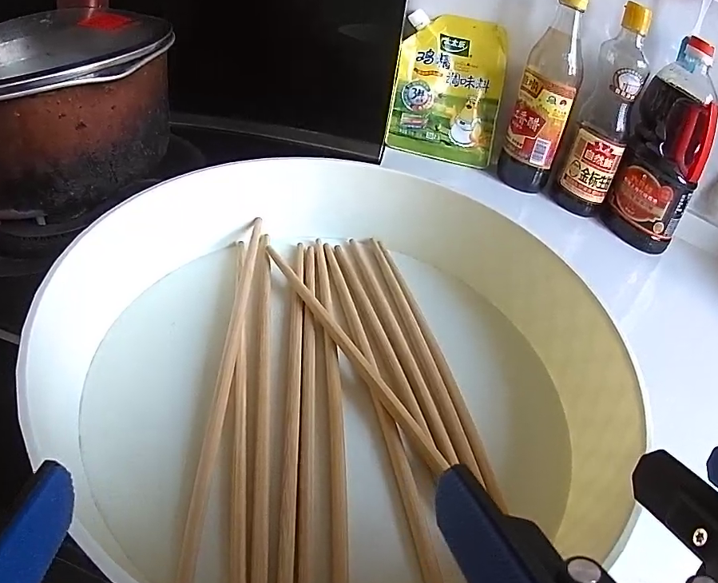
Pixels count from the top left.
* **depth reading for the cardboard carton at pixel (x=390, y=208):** not in frame
